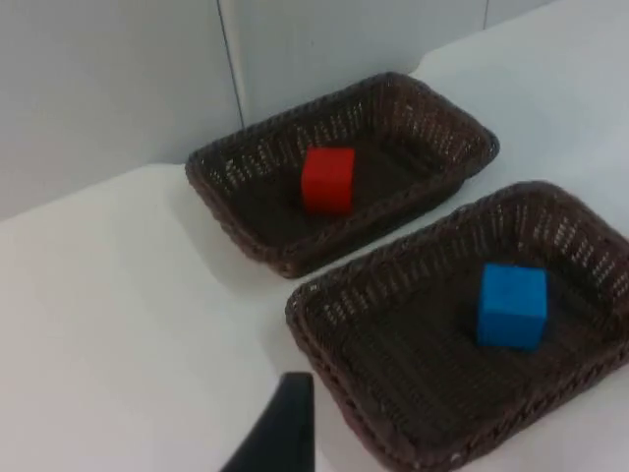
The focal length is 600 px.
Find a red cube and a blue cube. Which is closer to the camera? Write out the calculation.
Red cube: pixel (327, 180), depth ≈ 59.5 cm
Blue cube: pixel (512, 305), depth ≈ 48.6 cm
Depths: 48.6 < 59.5
Closer to the camera: blue cube
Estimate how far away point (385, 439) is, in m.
0.419
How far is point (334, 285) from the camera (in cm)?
52.0
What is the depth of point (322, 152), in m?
0.622
